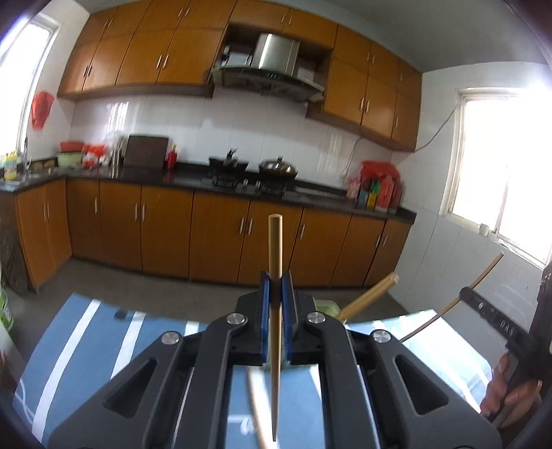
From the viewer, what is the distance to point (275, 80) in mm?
1266

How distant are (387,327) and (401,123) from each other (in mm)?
1876

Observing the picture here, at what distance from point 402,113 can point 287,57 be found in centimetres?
119.1

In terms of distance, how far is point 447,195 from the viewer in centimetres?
138.2

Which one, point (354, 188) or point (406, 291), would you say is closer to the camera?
point (406, 291)

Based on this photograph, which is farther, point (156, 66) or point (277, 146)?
point (277, 146)

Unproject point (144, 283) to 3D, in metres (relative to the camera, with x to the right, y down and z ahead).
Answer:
(-0.978, 0.430, 1.316)

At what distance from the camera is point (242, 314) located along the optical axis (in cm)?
8.0

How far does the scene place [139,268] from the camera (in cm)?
135.4

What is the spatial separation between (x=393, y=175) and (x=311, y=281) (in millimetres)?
1321

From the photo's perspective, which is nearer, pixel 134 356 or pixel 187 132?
pixel 134 356

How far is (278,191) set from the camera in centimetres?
154.5

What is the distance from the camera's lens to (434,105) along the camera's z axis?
1383mm

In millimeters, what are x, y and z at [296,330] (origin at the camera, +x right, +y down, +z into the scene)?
(8, 41, 75)

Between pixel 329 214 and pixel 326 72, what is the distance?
3.892ft

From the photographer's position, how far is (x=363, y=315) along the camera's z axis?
4.896 feet

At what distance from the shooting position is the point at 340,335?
2.61 inches
